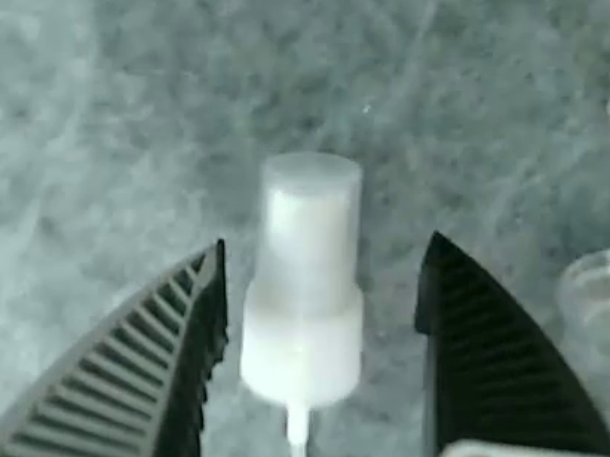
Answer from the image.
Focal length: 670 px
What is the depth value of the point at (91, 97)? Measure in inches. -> Approx. 4.8 inches.
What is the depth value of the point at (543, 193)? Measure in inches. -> Approx. 5.0 inches.
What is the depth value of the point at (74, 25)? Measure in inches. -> Approx. 4.7 inches.
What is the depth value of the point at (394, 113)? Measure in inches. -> Approx. 4.8 inches.
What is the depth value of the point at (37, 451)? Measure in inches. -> Approx. 3.3 inches.
